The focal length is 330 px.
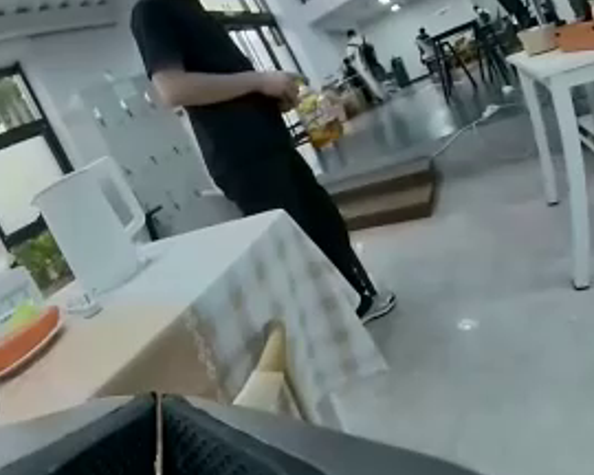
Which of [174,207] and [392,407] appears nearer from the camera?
[392,407]

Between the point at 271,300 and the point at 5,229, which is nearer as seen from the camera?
the point at 271,300

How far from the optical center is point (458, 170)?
2.60 m

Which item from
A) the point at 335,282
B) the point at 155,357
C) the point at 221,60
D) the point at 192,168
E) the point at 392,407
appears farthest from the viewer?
the point at 192,168

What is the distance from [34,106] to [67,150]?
53.6 cm

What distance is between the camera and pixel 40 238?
85.45 inches

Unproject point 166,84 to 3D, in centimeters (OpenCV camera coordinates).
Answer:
(-31.3, -40.2, 76.9)

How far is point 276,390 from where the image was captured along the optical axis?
0.39 metres

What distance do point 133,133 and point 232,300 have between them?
2454 millimetres

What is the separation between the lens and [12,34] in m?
1.78

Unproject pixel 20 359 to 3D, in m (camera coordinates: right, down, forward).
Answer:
(-0.371, 0.181, 0.340)

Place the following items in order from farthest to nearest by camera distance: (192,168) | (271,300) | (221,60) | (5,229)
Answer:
1. (192,168)
2. (5,229)
3. (221,60)
4. (271,300)

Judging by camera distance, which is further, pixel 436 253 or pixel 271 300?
pixel 436 253

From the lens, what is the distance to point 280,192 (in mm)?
949

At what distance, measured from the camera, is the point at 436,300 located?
1.46 metres

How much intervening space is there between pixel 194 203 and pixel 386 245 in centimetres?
158.5

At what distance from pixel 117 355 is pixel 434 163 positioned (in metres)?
2.66

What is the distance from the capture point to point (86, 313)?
452 millimetres

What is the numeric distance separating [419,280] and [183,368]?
1.46 meters

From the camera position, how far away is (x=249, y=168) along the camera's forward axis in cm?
90.7

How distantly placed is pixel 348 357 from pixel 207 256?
353mm

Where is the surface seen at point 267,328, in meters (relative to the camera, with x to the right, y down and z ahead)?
(-0.039, 0.132, 0.481)

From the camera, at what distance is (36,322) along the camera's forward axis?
0.41m
